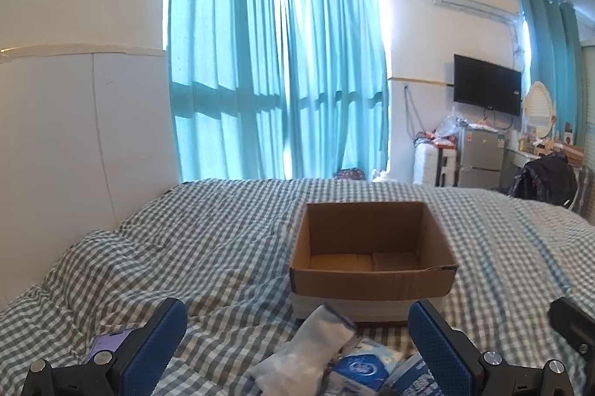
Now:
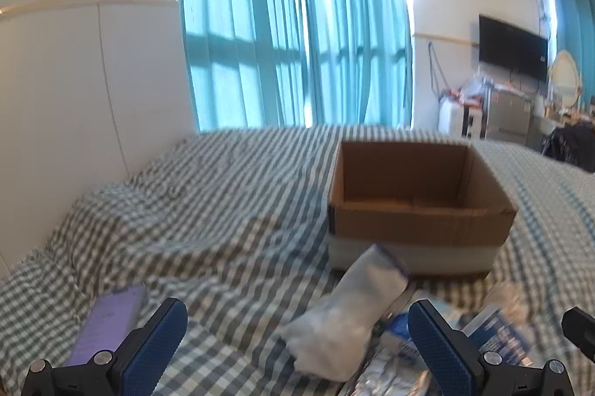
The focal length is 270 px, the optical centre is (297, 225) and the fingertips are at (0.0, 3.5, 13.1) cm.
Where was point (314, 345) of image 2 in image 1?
[276, 381]
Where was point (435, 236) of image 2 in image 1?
[381, 292]
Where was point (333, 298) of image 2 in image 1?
[292, 345]
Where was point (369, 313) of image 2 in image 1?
[320, 356]
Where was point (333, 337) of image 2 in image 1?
[290, 375]
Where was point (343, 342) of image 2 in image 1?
[298, 379]
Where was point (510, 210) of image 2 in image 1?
[451, 265]
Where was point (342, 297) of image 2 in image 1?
[298, 344]
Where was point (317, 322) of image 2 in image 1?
[278, 364]
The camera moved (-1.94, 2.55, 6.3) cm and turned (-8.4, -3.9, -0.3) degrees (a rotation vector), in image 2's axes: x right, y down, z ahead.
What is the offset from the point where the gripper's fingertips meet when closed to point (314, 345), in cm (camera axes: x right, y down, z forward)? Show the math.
In image 1: (276, 381)
Lens distortion: too large to triangulate
Estimated depth ≈ 20.0 cm
Right of the camera ≈ 1.4 cm
Down from the camera ≈ 9.6 cm
Offset = (right, down, depth) - fingertips = (1.4, 9.6, 20.0) - (0.0, 3.5, 13.1) = (1.4, 6.1, 6.9) cm
If I closed now, would that point be between the fingertips? no
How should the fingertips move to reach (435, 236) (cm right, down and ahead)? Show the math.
In image 1: (381, 292)
Lens distortion: too large to triangulate
Estimated depth ≈ 26.3 cm
Right of the camera ≈ 14.9 cm
Down from the camera ≈ 1.2 cm
Offset = (right, down, depth) - fingertips = (14.9, 1.2, 26.3) - (0.0, 3.5, 13.1) = (14.9, -2.3, 13.2) cm
If I closed now, would that point be between the fingertips? no
